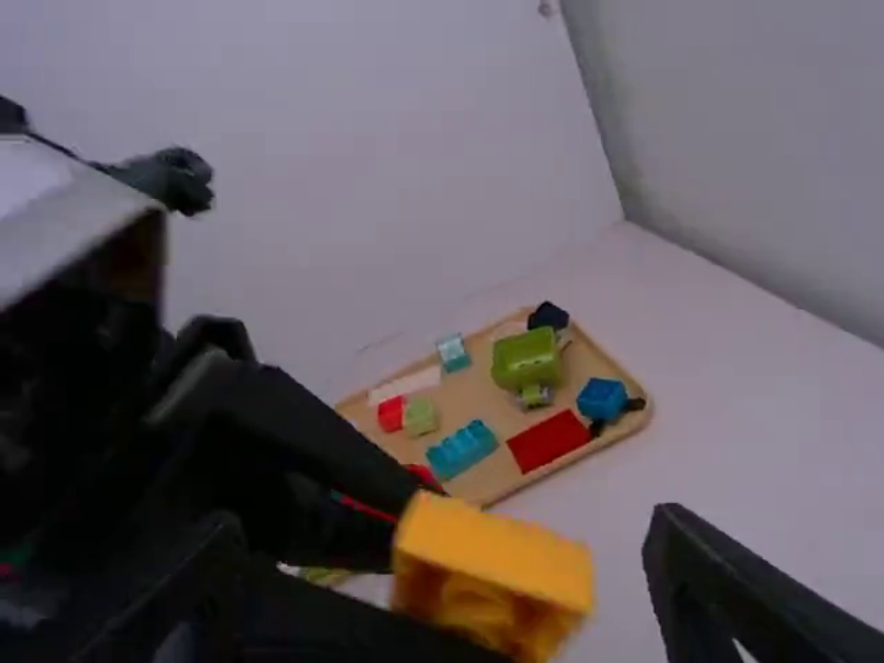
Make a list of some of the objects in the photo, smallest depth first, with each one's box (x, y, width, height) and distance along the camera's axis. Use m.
1. small red block: [507, 410, 84, 64], 0.462 m
2. blue toy block: [576, 377, 51, 46], 0.462 m
3. blue toy block: [425, 420, 74, 61], 0.494 m
4. green toy block: [492, 326, 70, 65], 0.527 m
5. dark blue block: [528, 301, 41, 31], 0.567 m
6. green toy block: [403, 398, 35, 40], 0.568 m
7. wooden tray: [337, 308, 315, 198], 0.595 m
8. blue toy block: [436, 334, 35, 39], 0.645 m

